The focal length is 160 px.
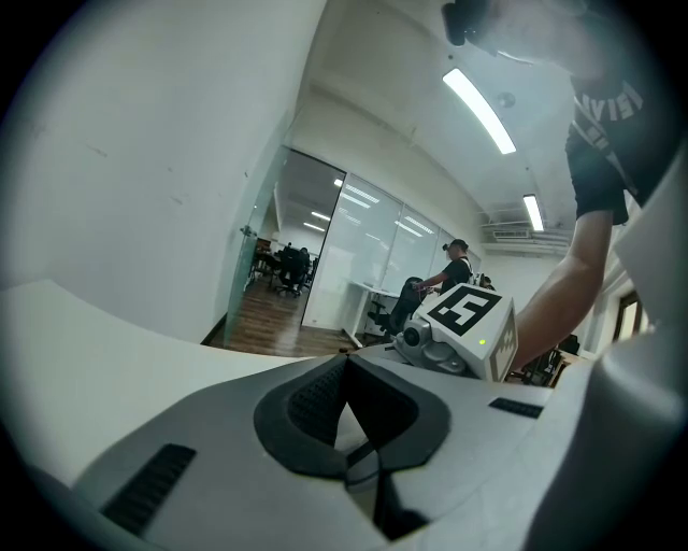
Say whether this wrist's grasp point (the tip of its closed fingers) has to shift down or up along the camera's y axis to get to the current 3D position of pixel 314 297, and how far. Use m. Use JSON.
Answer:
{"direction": "down", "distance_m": 0.284}

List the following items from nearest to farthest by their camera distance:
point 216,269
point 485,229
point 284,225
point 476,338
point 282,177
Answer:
point 476,338 → point 216,269 → point 282,177 → point 284,225 → point 485,229

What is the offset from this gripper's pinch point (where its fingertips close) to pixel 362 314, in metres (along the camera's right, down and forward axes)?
(0.257, 0.577, 2.354)

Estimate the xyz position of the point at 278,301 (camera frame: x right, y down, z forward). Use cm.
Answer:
(-121.2, 50.4, 280.9)

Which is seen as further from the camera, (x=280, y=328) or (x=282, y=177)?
(x=282, y=177)

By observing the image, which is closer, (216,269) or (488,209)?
(216,269)

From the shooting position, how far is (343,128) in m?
2.055

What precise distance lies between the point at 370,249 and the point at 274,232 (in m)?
1.741

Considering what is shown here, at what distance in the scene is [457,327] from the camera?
0.385 feet

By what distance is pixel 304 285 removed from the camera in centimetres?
364.9

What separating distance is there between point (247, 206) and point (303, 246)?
1635mm

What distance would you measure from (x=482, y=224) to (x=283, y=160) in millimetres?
4973

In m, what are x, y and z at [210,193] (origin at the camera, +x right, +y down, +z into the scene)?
(-0.696, -0.416, 0.640)

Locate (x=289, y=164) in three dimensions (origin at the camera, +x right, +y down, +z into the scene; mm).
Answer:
(-836, -1647, 2089)

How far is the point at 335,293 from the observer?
2413 mm

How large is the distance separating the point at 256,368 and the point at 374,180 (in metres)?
2.801

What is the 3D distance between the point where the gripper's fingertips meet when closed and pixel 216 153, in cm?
97.8

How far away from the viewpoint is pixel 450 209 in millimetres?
3092

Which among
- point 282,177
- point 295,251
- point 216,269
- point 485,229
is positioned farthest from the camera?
point 485,229

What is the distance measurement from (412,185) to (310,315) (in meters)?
2.851

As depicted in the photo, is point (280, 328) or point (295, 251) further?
point (295, 251)

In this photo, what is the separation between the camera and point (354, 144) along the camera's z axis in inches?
85.30

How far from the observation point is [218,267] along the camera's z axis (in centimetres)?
106.8

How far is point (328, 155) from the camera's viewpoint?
6.810ft

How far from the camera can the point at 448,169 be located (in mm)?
2665

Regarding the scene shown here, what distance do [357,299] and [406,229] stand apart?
5.013ft

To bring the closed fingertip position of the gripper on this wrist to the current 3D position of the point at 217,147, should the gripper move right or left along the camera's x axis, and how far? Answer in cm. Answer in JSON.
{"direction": "left", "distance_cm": 60.6}
